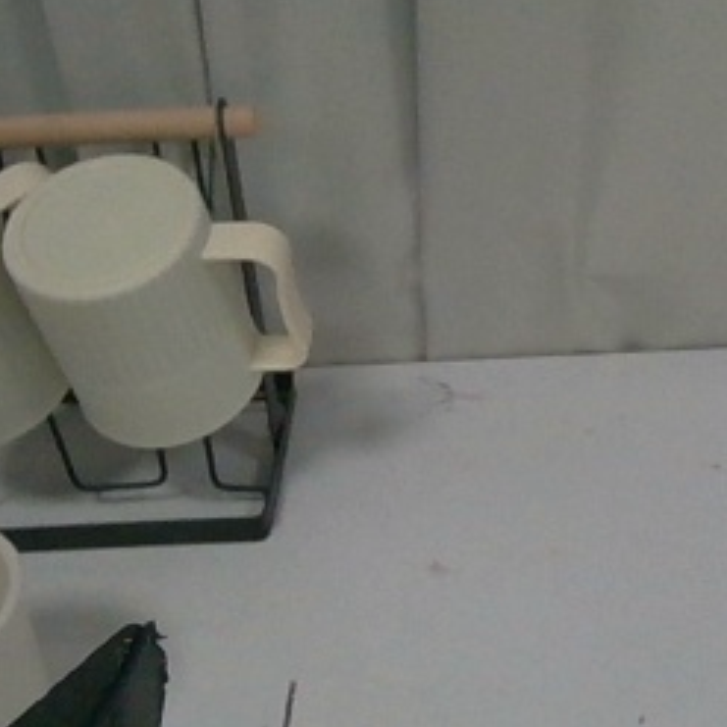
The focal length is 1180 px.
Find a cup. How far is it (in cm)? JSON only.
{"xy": [116, 251], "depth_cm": 42.7}
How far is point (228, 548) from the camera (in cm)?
52.0
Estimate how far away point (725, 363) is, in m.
0.649
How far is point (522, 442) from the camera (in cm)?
58.5
